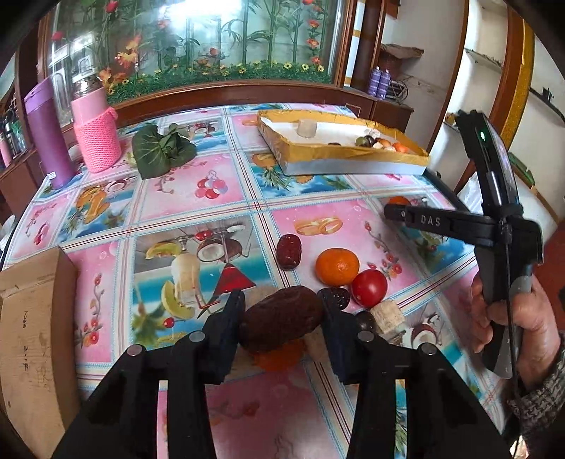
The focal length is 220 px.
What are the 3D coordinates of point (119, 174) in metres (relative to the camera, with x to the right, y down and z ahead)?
(-0.259, -0.101, 0.264)

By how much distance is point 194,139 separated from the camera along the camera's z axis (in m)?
0.345

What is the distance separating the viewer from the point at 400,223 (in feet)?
0.794

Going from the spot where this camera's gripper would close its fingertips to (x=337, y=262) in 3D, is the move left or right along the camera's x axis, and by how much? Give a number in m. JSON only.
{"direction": "right", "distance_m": 0.043}

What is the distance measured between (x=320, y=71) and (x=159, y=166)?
128.1 centimetres

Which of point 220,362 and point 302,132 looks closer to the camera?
point 220,362

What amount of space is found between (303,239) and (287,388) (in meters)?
0.135

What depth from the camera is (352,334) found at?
0.079 m

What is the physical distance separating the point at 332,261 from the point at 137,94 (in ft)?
4.206

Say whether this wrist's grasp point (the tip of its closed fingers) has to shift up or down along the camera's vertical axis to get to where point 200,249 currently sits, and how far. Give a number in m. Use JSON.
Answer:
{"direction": "up", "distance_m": 0.024}

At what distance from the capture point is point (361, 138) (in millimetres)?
368

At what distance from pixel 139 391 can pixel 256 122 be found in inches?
17.74

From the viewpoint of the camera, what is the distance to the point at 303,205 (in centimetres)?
24.2

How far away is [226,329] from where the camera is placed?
0.081 meters

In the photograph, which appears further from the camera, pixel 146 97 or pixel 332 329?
pixel 146 97

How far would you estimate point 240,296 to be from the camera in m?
0.110

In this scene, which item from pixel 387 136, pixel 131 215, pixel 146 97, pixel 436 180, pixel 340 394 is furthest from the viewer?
pixel 146 97

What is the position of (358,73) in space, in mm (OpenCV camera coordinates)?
(544, -1166, 1141)

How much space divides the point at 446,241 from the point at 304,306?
0.818 ft

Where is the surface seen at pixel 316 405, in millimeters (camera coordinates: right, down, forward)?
(23, 112, 112)

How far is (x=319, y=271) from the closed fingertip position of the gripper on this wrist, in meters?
0.048

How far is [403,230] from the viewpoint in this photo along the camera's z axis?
0.234m

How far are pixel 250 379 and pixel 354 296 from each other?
0.326 feet

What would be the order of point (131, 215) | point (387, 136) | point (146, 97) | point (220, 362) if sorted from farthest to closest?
point (146, 97) → point (387, 136) → point (131, 215) → point (220, 362)

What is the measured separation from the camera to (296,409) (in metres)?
0.110

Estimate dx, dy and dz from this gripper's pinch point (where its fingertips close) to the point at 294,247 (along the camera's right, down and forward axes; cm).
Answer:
(1.1, -2.7, 4.8)

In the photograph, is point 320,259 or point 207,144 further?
point 207,144
